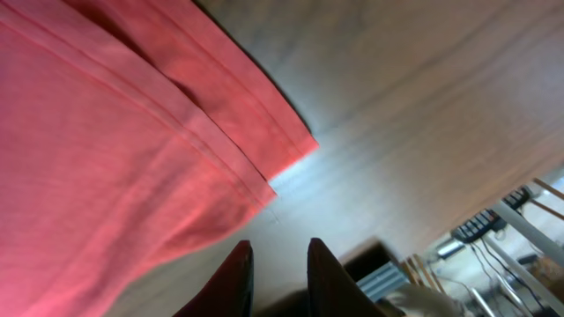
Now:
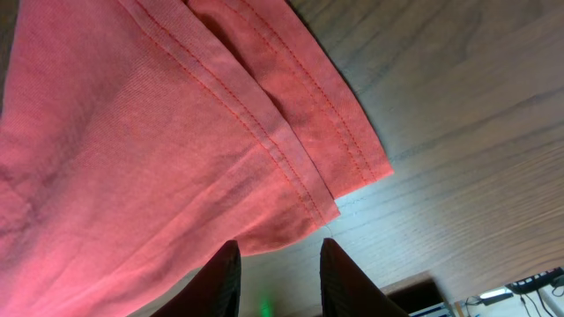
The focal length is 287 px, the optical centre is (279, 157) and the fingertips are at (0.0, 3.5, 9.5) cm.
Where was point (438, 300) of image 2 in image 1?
[386, 260]
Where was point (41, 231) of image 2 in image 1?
out of view
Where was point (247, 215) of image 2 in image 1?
[180, 211]
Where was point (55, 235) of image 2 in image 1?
out of view
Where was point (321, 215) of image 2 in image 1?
[257, 199]
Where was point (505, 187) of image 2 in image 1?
[424, 146]
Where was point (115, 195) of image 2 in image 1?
[21, 214]
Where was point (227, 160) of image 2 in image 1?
[145, 157]
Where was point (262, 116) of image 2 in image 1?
[172, 106]
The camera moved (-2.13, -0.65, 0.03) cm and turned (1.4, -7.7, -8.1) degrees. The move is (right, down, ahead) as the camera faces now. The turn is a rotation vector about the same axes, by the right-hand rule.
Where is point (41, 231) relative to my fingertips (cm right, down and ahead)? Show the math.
Same point in image 1: out of view, so can't triangulate
Depth ≈ 18.6 cm
Right of the camera ≈ -15.6 cm
Down from the camera ≈ 4.9 cm
Offset = (right, down, depth) - fingertips = (-15.6, 4.9, 18.6) - (0.0, 3.5, 9.5) = (-15.6, 1.4, 9.1) cm
Between the fingers? no
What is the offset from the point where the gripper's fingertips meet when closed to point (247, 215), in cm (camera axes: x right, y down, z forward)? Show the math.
Same point in image 1: (180, 211)
Lens distortion: small
Corrected for the turn = (180, 211) rotated by (-1.4, 7.7, 8.1) degrees = (214, 205)
Disparity in x = 214 - 247 = -33 px
Pixels from centre = 214 - 279 = -65 px
Depth = (focal length * move right - pixels from centre * move ahead) / disparity = (287 * (-2.13) - (-65) * 0.03) / (-33) = (-611.31 - (-1.95)) / (-33) = -609.36 / (-33) = 18.5 cm
Right of the camera = (x - centre x) * depth / focal length = (247 - 279) * 18.5 / 287 = -2.1 cm
Down from the camera = (y - centre y) * depth / focal length = (215 - 157) * 18.5 / 287 = 3.7 cm
Offset = (right, down, depth) - fingertips = (-2.1, 3.7, 18.5) - (0.0, 3.5, 9.5) = (-2.1, 0.2, 9.0) cm
Between the fingers? no
